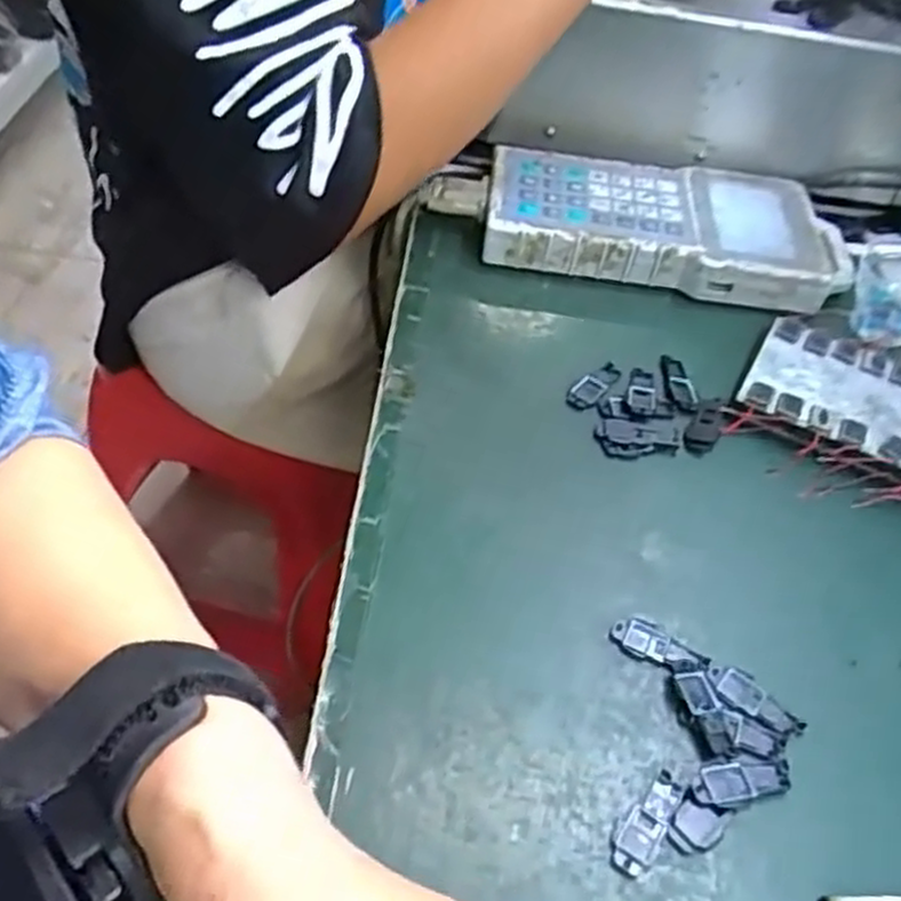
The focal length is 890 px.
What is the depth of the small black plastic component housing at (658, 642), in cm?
36.5
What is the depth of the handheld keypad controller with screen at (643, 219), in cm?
55.0
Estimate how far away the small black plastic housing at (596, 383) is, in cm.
46.7
